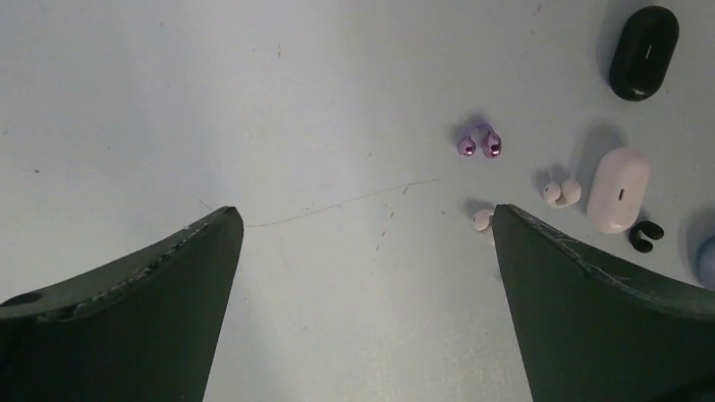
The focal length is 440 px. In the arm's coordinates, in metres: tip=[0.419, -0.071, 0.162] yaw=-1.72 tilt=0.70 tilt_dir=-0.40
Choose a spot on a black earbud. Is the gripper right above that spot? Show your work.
Black earbud: pixel (651, 229)
Going straight down, the gripper lands at: (323, 144)
Error right in the picture ≈ 0.266 m
Error up in the picture ≈ -0.080 m
Picture right, in the arm's axes = (cos(yaw), sin(yaw)) = (cos(-1.72), sin(-1.72)) = (-0.149, -0.989)
Picture up, in the arm's axes = (-sin(yaw), cos(yaw)) = (0.989, -0.149)
Move = error right × picture right + error up × picture up = 0.266 × (-0.149, -0.989) + (-0.080) × (0.989, -0.149) = (-0.119, -0.251) m
New position = tip + move = (0.419, -0.071) + (-0.119, -0.251) = (0.300, -0.322) m
Length of the move = √((-0.119)² + (-0.251)²) = 0.278 m
Lined up (within 0.02 m)? 0.278 ≥ 0.02, so no
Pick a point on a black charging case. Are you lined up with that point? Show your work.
Black charging case: pixel (651, 30)
Going straight down, the gripper lands at: (323, 144)
Error right in the picture ≈ 0.226 m
Error up in the picture ≈ 0.075 m
Picture right, in the arm's axes = (cos(yaw), sin(yaw)) = (cos(-1.72), sin(-1.72)) = (-0.149, -0.989)
Picture up, in the arm's axes = (-sin(yaw), cos(yaw)) = (0.989, -0.149)
Move = error right × picture right + error up × picture up = 0.226 × (-0.149, -0.989) + 0.075 × (0.989, -0.149) = (0.041, -0.235) m
New position = tip + move = (0.419, -0.071) + (0.041, -0.235) = (0.460, -0.306) m
Length of the move = √(0.041² + (-0.235)²) = 0.239 m
Lined up (within 0.02 m)? 0.239 ≥ 0.02, so no
